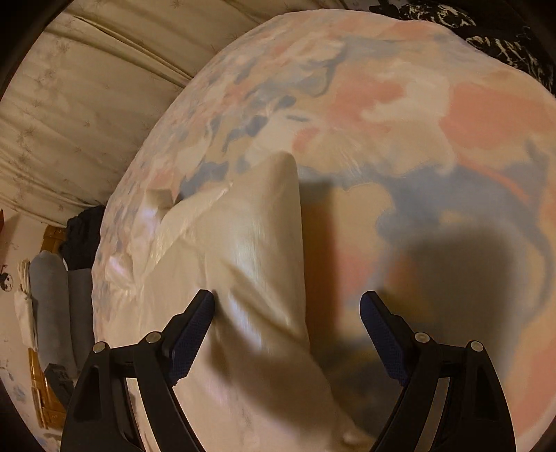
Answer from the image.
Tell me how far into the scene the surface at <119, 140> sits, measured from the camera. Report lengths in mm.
1022
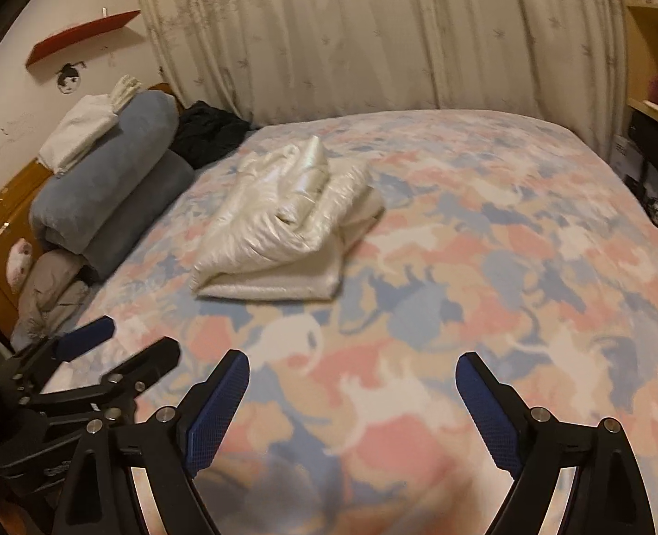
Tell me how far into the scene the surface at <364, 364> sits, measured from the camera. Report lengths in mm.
450
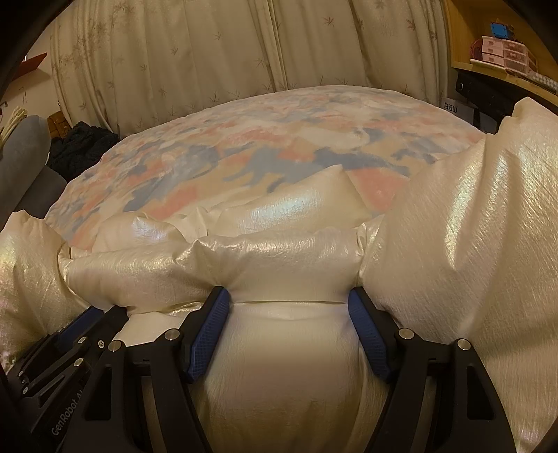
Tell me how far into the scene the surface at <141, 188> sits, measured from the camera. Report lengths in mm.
317
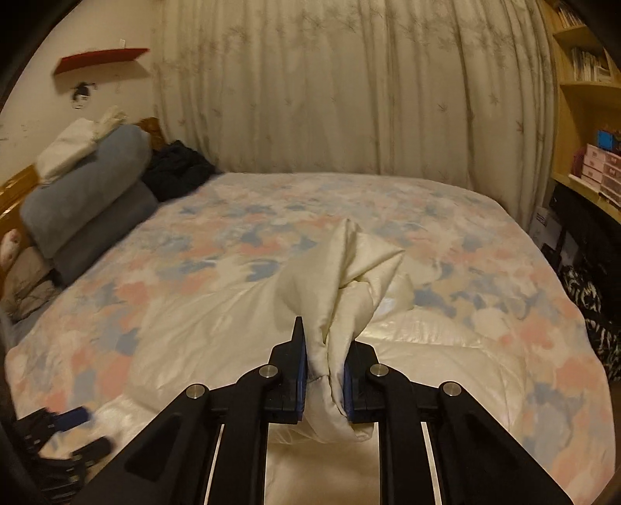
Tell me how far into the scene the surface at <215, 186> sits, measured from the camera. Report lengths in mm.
1051
